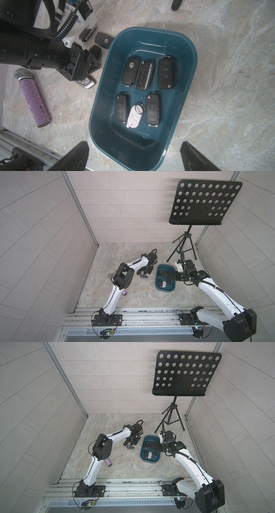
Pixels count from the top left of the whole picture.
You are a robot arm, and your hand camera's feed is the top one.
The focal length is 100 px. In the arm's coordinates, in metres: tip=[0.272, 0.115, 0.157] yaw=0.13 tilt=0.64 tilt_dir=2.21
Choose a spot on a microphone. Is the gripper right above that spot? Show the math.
Microphone: at (34, 102)
Where the gripper would land: (153, 119)
Error right in the picture ≈ -0.433 m
Error up in the picture ≈ 0.029 m
Picture right, in the arm's axes = (cos(yaw), sin(yaw)) = (cos(0.13), sin(0.13)) = (0.992, 0.130)
Picture up, in the arm's axes = (-sin(yaw), cos(yaw)) = (-0.130, 0.992)
Move = error right × picture right + error up × picture up = -0.433 × (0.992, 0.130) + 0.029 × (-0.130, 0.992) = (-0.433, -0.028) m
New position = tip + move = (0.272, 0.115) + (-0.433, -0.028) = (-0.161, 0.087) m
Length of the move = √((-0.433)² + (-0.028)²) = 0.434 m
Lined up (within 0.02 m)? 0.434 ≥ 0.02, so no
